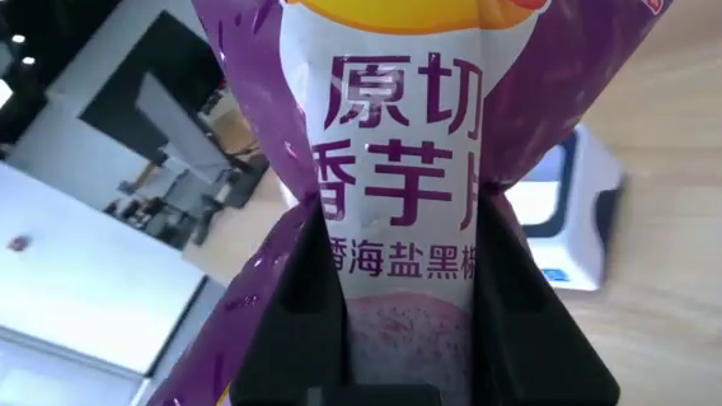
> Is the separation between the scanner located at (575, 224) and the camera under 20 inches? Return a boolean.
True
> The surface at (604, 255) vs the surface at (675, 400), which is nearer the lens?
The surface at (675, 400).
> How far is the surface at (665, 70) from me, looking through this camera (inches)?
13.8 inches.
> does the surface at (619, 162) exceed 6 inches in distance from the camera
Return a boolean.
True
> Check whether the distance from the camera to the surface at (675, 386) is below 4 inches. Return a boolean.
False
